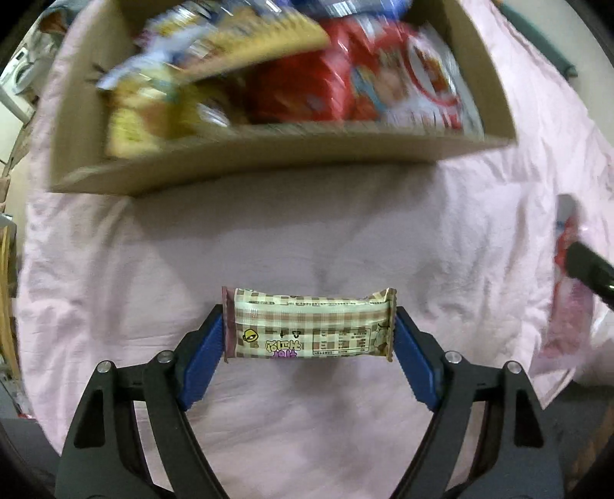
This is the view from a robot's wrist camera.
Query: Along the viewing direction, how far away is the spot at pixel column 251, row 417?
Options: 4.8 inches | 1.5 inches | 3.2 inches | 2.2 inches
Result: 4.8 inches
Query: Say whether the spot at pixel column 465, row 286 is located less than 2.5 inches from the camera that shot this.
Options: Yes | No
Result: No
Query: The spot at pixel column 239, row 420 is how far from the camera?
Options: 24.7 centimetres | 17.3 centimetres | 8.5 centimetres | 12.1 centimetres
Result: 12.1 centimetres
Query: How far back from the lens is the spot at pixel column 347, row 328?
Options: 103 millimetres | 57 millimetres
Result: 103 millimetres
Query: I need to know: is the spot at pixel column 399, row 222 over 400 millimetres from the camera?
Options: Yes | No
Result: No
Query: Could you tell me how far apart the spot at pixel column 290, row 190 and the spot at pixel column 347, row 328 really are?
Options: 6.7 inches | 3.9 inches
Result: 3.9 inches
